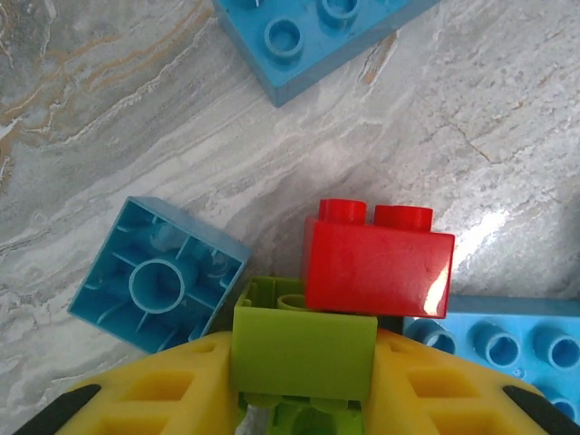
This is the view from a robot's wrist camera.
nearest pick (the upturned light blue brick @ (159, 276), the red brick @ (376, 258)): The red brick
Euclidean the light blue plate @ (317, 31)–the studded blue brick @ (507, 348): 9.3 cm
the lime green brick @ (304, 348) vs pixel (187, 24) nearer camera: The lime green brick @ (304, 348)
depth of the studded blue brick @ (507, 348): 9.0 cm
